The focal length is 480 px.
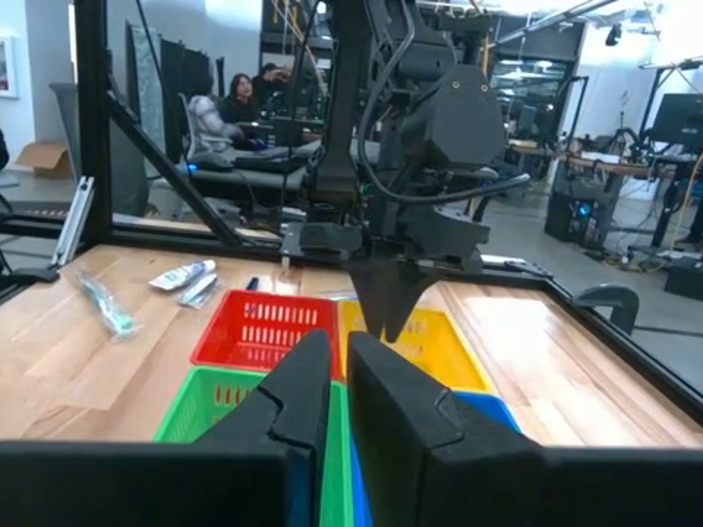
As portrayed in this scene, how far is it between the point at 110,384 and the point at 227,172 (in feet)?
2.730

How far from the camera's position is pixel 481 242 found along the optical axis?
0.402 meters

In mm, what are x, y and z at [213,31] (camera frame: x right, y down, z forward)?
(-1142, -1912, 3819)

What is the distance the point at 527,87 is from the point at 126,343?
16.186 feet

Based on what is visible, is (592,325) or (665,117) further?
(665,117)

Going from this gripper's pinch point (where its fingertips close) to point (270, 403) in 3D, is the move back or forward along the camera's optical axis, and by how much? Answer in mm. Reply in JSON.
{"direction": "back", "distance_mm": 41}

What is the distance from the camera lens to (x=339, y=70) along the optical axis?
655mm

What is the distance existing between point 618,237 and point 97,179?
4.590 m

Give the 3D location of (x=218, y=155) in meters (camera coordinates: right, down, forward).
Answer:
(-0.354, -0.287, 1.241)

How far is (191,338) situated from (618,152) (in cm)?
469.5

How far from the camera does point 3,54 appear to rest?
3619mm

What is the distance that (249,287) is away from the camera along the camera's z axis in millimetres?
638

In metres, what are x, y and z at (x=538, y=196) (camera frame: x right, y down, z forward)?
(2.057, -0.741, 5.528)

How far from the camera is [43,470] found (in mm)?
32

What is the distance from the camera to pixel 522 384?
0.502 meters

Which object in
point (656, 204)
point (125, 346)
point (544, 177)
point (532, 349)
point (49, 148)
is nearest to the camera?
point (125, 346)

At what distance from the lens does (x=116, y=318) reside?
493 mm

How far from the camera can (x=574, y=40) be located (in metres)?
4.539

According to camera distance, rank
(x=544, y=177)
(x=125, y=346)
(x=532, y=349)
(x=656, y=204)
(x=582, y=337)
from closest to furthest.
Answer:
(x=125, y=346)
(x=532, y=349)
(x=582, y=337)
(x=656, y=204)
(x=544, y=177)

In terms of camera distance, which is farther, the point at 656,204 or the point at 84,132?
the point at 656,204

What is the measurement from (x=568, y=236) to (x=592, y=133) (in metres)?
0.958

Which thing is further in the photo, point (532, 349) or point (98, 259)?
point (98, 259)

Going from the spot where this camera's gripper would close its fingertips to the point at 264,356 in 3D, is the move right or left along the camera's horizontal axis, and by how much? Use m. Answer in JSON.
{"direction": "left", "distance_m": 0.086}

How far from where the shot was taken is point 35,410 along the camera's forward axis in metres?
0.348

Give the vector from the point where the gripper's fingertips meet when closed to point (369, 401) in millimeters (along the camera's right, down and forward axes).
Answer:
(4, 6, -23)

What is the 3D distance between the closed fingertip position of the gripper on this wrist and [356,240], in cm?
28.7

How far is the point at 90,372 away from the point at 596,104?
16.660ft
